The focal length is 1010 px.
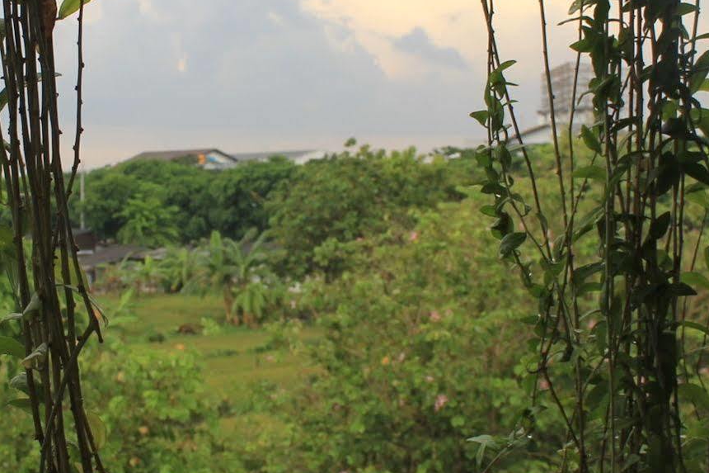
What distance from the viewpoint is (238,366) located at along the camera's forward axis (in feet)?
40.6

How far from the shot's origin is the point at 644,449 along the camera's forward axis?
0.98 m

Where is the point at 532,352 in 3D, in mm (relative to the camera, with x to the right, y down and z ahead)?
(197, 130, 1178)

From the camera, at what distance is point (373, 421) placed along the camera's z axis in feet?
12.9

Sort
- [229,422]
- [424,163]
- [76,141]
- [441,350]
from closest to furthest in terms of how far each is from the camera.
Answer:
1. [76,141]
2. [441,350]
3. [229,422]
4. [424,163]

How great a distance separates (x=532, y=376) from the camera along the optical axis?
3.47 feet

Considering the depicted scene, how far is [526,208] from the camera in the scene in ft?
3.59

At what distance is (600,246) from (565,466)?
23cm

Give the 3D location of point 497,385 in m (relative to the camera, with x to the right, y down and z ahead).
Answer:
(0.49, 0.51, 3.61)

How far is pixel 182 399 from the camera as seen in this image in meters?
3.27

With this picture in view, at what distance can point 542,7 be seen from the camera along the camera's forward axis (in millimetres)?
995

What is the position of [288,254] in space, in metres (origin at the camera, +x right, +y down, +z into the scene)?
(-1.20, 0.32, 18.18)

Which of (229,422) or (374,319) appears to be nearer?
(374,319)

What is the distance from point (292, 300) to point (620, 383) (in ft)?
12.6

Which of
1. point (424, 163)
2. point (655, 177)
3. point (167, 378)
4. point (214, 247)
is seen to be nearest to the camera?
point (655, 177)

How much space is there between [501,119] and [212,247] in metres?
18.6

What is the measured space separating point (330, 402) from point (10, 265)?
344 centimetres

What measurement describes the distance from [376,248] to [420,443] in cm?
118

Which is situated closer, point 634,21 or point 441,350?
point 634,21

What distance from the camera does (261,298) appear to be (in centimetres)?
1242

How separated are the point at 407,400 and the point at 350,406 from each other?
0.79ft

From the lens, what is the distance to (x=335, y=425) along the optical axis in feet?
13.2

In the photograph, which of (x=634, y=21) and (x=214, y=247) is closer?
(x=634, y=21)
